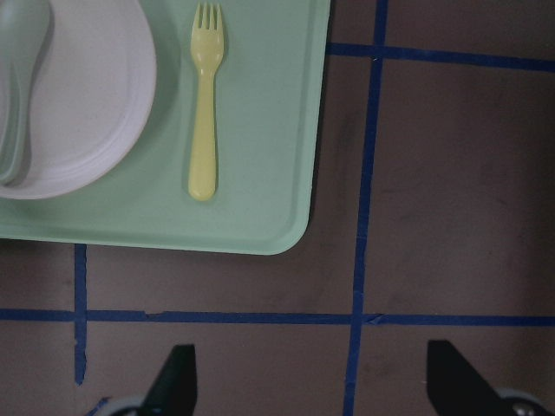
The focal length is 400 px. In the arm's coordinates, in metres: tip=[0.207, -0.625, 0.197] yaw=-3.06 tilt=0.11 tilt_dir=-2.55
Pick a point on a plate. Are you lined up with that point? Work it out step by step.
Plate: pixel (94, 113)
Spot straight below the gripper: (273, 263)
Offset right in the image ≈ -0.142 m
Offset up in the image ≈ 0.131 m
Image right, in the arm's axes = (cos(yaw), sin(yaw)) = (cos(-3.06), sin(-3.06)) = (-0.997, -0.082)
Image up, in the arm's axes = (-sin(yaw), cos(yaw)) = (0.082, -0.997)
Move = offset right × image right + offset up × image up = -0.142 × (-0.997, -0.082) + 0.131 × (0.082, -0.997) = (0.152, -0.119) m
Target = tip + move = (0.207, -0.625) + (0.152, -0.119) = (0.359, -0.744) m
Length of the move = √(0.152² + (-0.119)²) = 0.193 m
Lined up (within 0.02 m)? 0.193 ≥ 0.02, so no
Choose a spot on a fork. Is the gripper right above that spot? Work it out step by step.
Fork: pixel (203, 129)
Spot straight below the gripper: (273, 263)
Offset right in the image ≈ -0.056 m
Offset up in the image ≈ 0.116 m
Image right, in the arm's axes = (cos(yaw), sin(yaw)) = (cos(-3.06), sin(-3.06)) = (-0.997, -0.082)
Image up, in the arm's axes = (-sin(yaw), cos(yaw)) = (0.082, -0.997)
Move = offset right × image right + offset up × image up = -0.056 × (-0.997, -0.082) + 0.116 × (0.082, -0.997) = (0.065, -0.111) m
Target = tip + move = (0.207, -0.625) + (0.065, -0.111) = (0.272, -0.736) m
Length of the move = √(0.065² + (-0.111)²) = 0.129 m
Lined up (within 0.02 m)? 0.129 ≥ 0.02, so no
